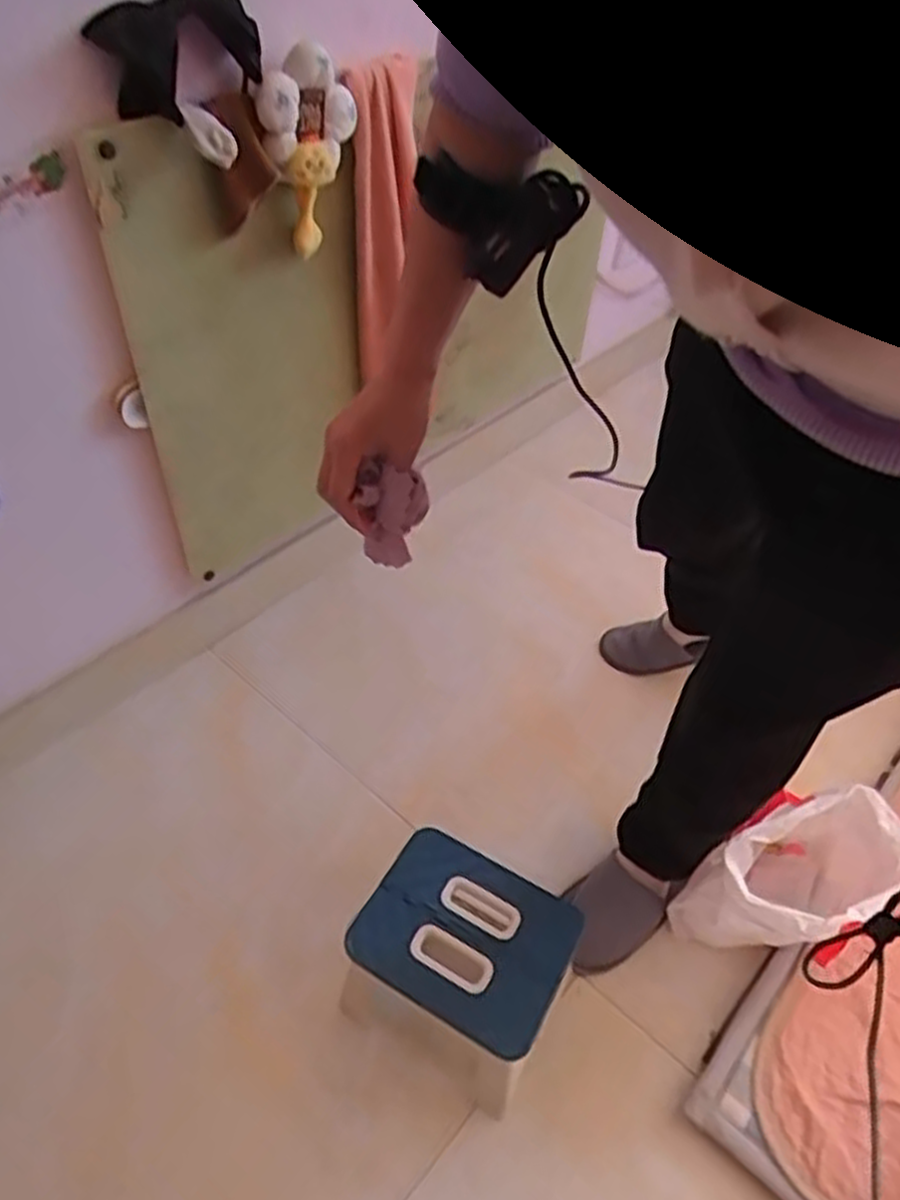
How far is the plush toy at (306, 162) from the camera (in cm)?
103.0
